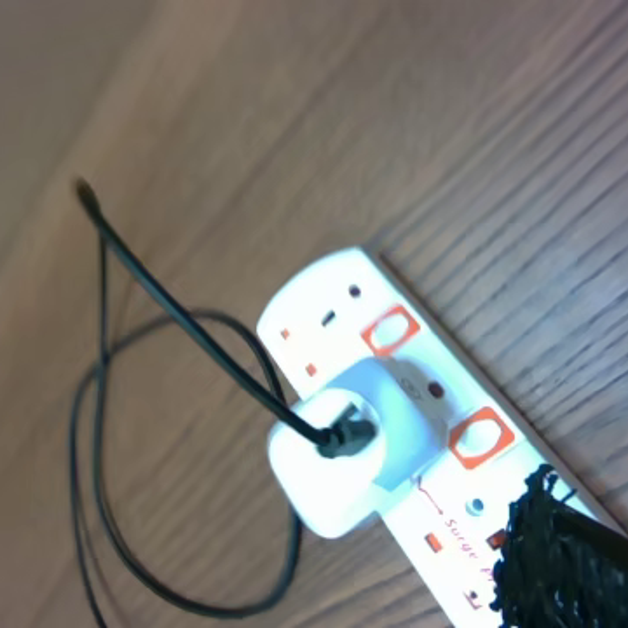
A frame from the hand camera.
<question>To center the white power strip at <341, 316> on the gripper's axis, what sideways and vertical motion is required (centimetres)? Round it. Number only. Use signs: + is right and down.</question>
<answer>(5, 4)</answer>
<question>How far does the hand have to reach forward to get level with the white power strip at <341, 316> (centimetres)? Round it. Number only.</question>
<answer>16</answer>
